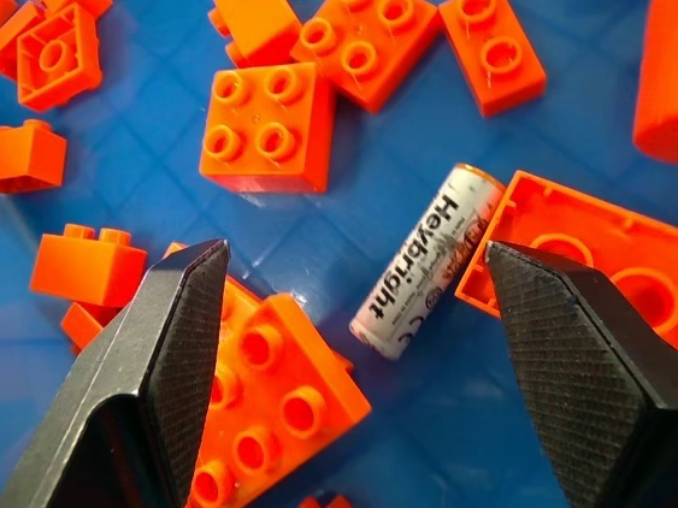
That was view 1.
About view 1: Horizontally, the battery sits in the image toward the right.
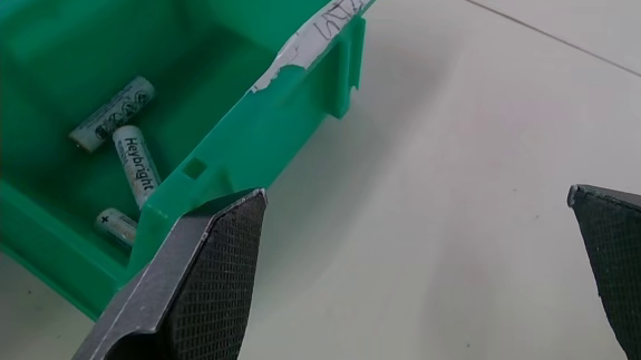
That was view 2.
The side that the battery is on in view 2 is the left.
